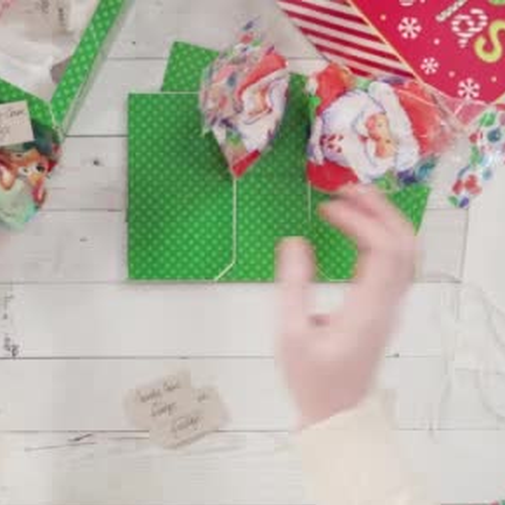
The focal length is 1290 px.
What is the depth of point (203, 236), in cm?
100.7
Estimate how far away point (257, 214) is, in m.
1.004
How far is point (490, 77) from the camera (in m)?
0.981
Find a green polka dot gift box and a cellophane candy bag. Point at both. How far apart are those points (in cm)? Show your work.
Green polka dot gift box: pixel (214, 203), depth ≈ 100.3 cm
Cellophane candy bag: pixel (403, 136), depth ≈ 92.7 cm
Difference across the image ≈ 13.6 cm
Depth difference = 100.3 - 92.7 = 7.6 cm
Distance = sqrt(difference across the image^2 + depth difference^2) = sqrt(13.6^2 + 7.6^2) = 15.6 cm
